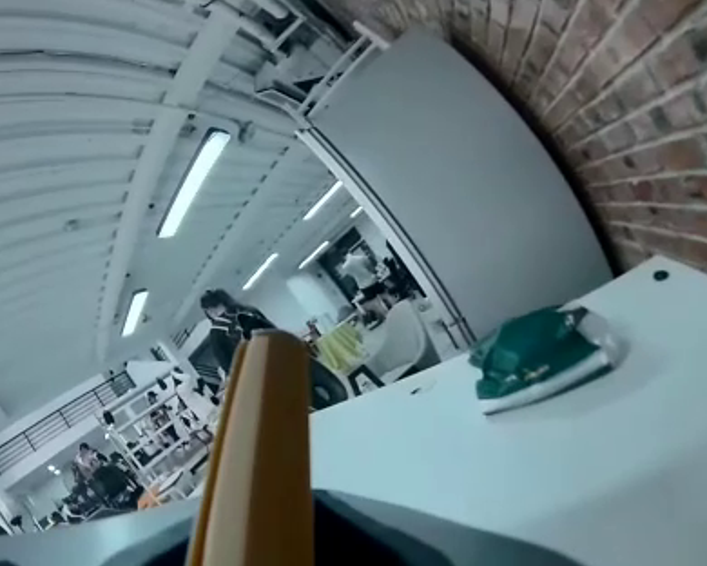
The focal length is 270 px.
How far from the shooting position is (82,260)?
195.5 centimetres

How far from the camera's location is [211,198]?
3.097m

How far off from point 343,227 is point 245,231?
1641 mm

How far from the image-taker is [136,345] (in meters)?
3.279

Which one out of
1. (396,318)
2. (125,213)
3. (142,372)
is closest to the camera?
(396,318)

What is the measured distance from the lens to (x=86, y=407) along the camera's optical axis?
2.647 m

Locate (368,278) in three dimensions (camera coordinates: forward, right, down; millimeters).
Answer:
(4770, 262, -79)

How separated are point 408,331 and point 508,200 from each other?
63.3 centimetres

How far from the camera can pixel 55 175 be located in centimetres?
126.1

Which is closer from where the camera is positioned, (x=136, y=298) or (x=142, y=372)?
(x=136, y=298)

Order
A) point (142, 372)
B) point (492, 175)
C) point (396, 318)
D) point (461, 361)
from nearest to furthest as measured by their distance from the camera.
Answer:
point (461, 361) → point (492, 175) → point (396, 318) → point (142, 372)

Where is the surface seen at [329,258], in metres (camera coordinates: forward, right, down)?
(4.948, -0.422, -0.438)

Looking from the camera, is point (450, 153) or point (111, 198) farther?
point (111, 198)

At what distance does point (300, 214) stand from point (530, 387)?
180.22 inches

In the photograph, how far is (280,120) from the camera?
114.25 inches

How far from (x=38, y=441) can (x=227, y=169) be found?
477.7 cm

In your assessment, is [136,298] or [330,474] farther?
[136,298]

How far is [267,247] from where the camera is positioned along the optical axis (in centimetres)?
442.4

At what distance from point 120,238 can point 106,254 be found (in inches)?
12.22

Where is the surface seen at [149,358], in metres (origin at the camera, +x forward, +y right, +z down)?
(3.486, -3.241, 1.079)

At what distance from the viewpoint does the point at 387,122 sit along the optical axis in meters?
0.870

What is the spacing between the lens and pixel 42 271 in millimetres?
1570

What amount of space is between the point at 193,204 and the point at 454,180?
9.840 ft
